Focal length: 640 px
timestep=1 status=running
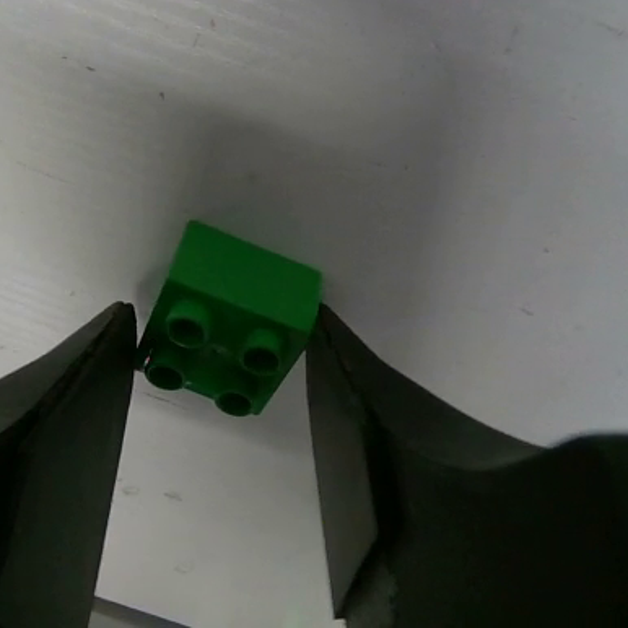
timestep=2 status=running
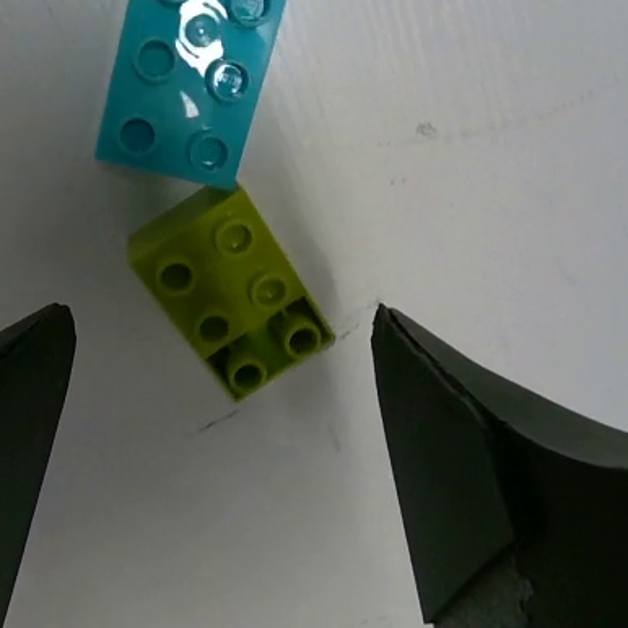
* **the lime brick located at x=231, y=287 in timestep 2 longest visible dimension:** 0.050 metres.
